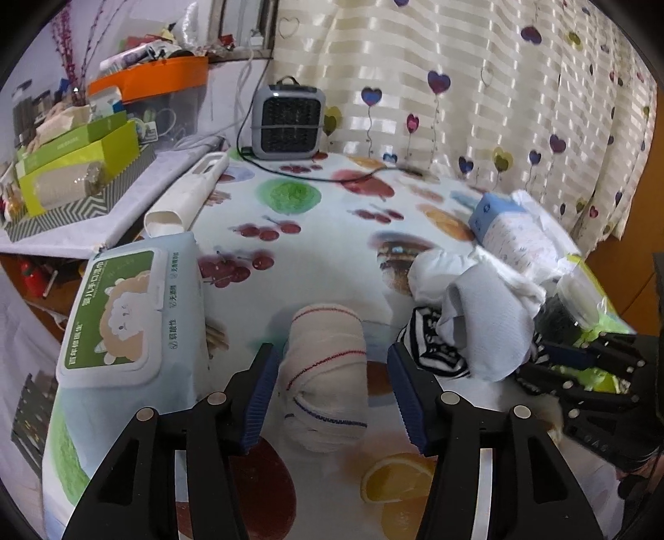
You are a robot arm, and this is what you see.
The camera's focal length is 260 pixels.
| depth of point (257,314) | 18.4 centimetres |
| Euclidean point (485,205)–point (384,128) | 33.7 centimetres |
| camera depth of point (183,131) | 45.9 centimetres |
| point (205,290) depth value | 19.1 centimetres |
